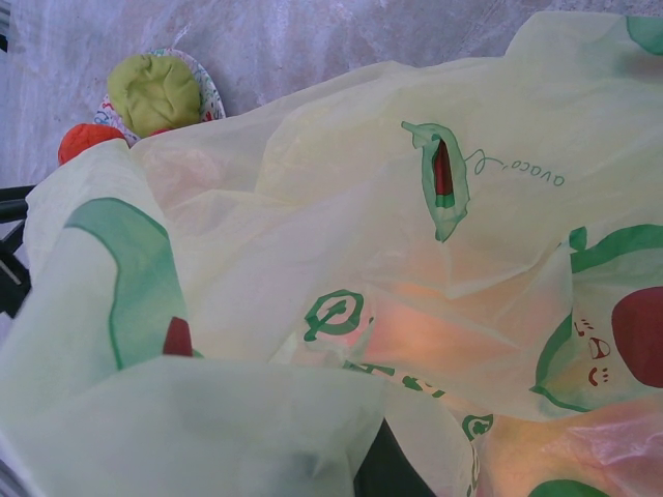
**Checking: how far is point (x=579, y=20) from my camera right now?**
Approx. 7.1 in

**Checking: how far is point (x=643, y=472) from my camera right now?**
Approx. 5.9 in

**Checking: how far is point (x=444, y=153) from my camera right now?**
Approx. 7.6 in

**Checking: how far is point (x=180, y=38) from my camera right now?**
Approx. 14.8 in

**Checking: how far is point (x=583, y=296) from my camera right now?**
Approx. 6.6 in

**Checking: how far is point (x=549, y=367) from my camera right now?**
Approx. 6.6 in

